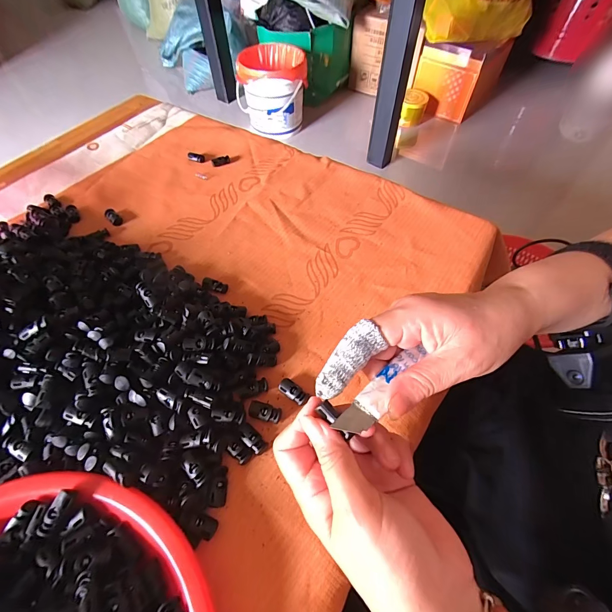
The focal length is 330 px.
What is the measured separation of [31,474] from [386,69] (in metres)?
1.36

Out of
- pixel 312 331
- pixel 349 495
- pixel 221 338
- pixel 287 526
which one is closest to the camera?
pixel 349 495

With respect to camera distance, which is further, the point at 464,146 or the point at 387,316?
the point at 464,146

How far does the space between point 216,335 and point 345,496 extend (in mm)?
179

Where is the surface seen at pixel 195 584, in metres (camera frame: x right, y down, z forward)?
(-0.069, 0.174, 0.203)

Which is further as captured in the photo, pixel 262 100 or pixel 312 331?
pixel 262 100

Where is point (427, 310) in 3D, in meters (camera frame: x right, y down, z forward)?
(0.074, 0.003, 0.199)

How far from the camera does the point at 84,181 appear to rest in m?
0.47

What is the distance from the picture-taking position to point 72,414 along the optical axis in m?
0.26

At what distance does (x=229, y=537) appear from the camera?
232 mm

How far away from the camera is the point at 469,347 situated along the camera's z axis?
192 millimetres

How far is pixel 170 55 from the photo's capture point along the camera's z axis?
64.66 inches

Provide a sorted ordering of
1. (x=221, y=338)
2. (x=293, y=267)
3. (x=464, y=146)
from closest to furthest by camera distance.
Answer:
(x=221, y=338) < (x=293, y=267) < (x=464, y=146)

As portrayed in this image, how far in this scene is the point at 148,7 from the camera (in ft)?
6.12

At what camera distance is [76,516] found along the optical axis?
22.4cm

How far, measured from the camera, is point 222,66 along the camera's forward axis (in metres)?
1.45

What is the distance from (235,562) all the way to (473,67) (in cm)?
173.4

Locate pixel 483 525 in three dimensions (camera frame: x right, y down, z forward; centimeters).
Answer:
(14.9, 18.5, 27.4)

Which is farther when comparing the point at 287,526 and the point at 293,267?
the point at 293,267

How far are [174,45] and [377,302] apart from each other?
6.250 feet

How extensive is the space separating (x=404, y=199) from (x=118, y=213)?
1.248 ft

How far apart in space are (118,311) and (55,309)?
4.9 centimetres

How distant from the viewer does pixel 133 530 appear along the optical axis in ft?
0.74
